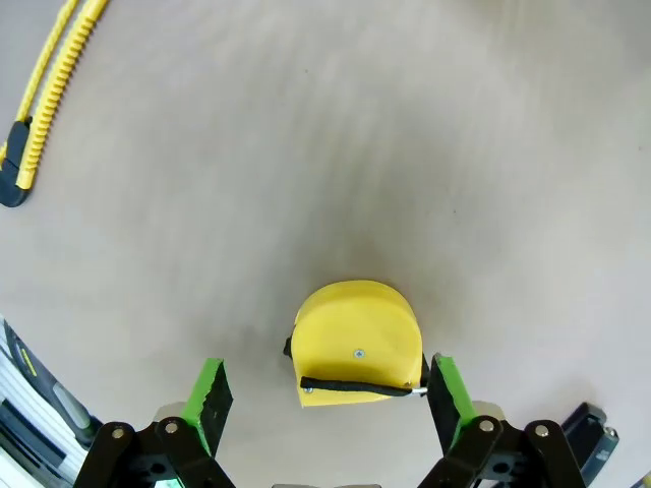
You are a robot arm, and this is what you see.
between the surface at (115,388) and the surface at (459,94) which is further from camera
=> I'd go with the surface at (115,388).
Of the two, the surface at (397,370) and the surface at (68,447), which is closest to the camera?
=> The surface at (397,370), it seems.
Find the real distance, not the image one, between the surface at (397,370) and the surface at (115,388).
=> About 6.9 inches.
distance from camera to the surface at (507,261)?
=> It's 6.3 inches away.
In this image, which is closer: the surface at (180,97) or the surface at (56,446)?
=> Looks like the surface at (180,97).
